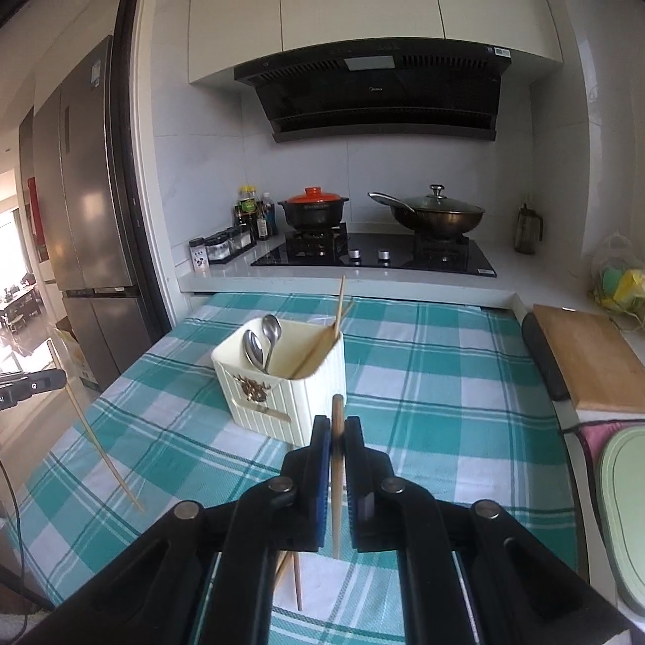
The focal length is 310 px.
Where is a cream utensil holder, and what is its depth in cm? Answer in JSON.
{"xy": [278, 406], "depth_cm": 37.6}
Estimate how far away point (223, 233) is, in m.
1.000
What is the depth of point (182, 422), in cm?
45.7
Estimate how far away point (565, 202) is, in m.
0.674
